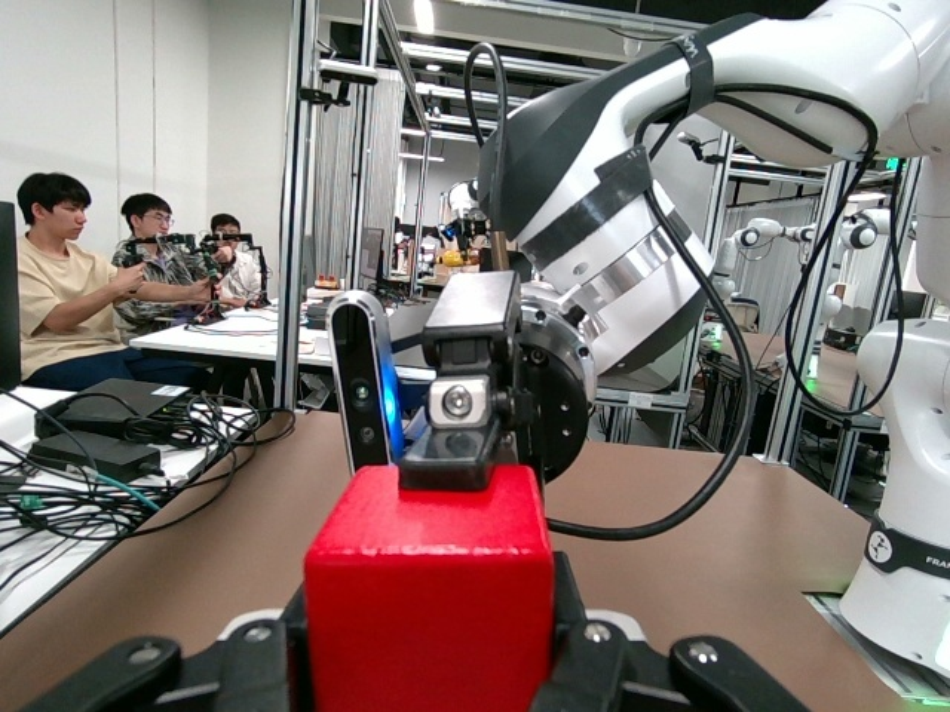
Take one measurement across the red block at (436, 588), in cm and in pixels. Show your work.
Actual size ≈ 4.7 cm
Endpoints: (306, 588), (552, 588)
Apparent size = 552 − 306 = 246 px
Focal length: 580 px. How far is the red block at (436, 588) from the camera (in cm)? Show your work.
Distance = focal length × actual size ÷ apparent size = 580 × 4.7 ÷ 246 = 11.1 cm
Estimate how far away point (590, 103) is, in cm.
35.8
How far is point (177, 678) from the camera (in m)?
0.108
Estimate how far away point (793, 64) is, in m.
0.378
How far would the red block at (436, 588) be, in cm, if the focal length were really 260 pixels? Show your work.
Distance = focal length × actual size ÷ apparent size = 260 × 4.7 ÷ 246 = 5.0 cm
